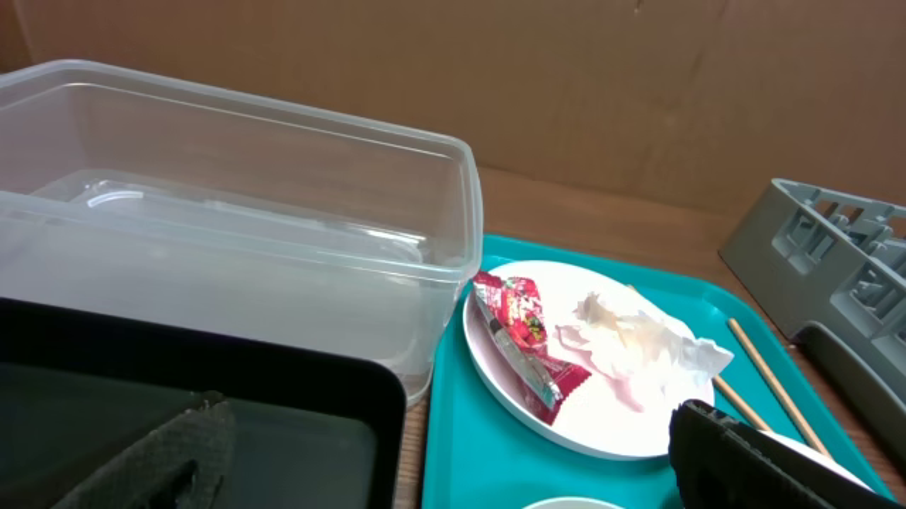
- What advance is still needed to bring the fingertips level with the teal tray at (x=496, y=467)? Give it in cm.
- 11.2 centimeters
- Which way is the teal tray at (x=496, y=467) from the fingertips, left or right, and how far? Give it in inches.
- 1.0 inches to the right
